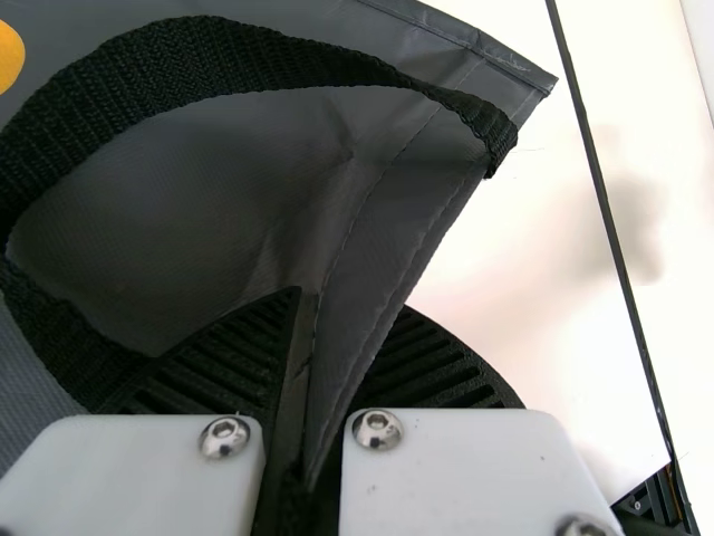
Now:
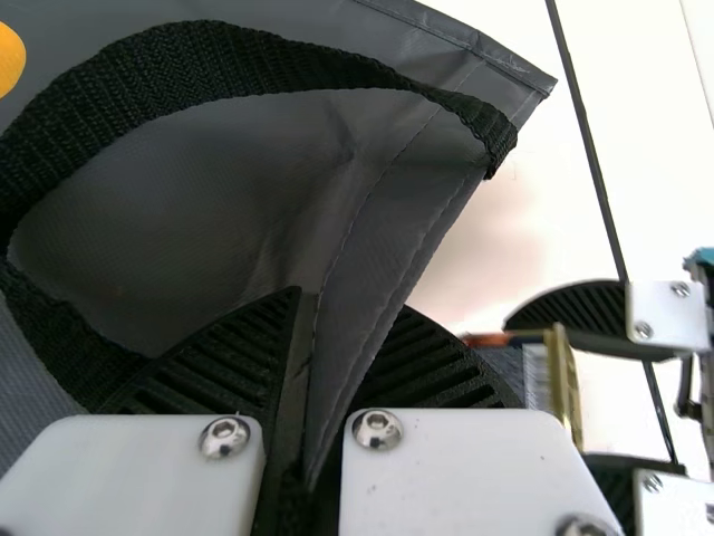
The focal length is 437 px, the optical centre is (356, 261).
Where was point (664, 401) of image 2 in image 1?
[663, 401]
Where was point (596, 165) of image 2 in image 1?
[596, 165]
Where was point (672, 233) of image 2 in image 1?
[671, 233]
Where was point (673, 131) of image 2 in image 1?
[672, 130]
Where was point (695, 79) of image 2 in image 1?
[695, 79]
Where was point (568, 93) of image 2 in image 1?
[568, 92]
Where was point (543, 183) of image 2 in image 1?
[543, 183]
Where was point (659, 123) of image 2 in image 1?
[659, 123]
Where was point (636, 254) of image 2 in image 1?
[636, 253]
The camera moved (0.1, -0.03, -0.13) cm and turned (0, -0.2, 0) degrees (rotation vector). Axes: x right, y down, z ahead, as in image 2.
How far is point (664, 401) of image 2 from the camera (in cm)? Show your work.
Match in image 1: (663, 401)
Lens distortion: small
With the camera's turn undone = (663, 401) rotated by (0, 0.2, 0) degrees = (665, 401)
Parallax in x = 665 - 664 = 1 px, too small to triangulate
Estimated depth: about 49.3 cm
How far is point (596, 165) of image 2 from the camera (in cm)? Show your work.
Match in image 1: (596, 165)
Lens distortion: small
With the camera's turn undone = (596, 165) rotated by (0, 0.2, 0) degrees = (598, 165)
Parallax in x = 598 - 596 = 2 px, too small to triangulate
Estimated depth: about 49.4 cm
